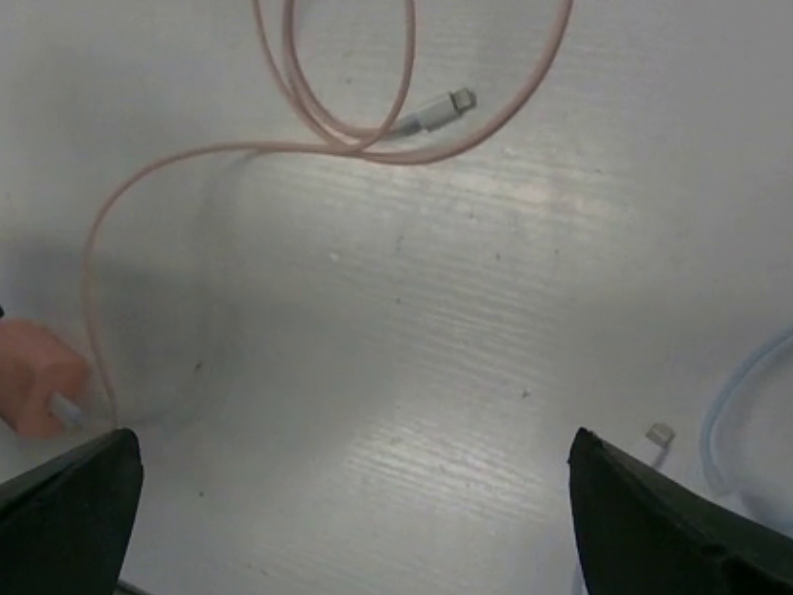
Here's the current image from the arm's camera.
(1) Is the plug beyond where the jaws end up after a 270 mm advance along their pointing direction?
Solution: No.
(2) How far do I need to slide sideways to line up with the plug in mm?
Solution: left: 154
